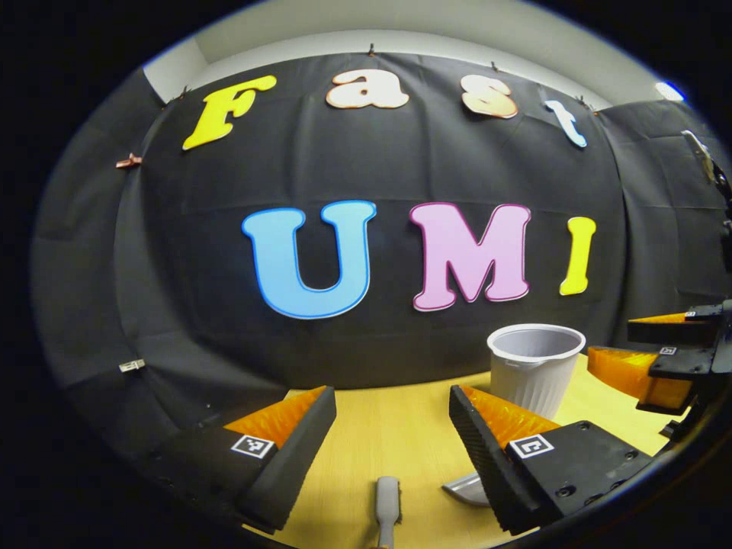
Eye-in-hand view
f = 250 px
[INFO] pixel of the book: Book not found
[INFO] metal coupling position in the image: Not visible
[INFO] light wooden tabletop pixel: <393, 435>
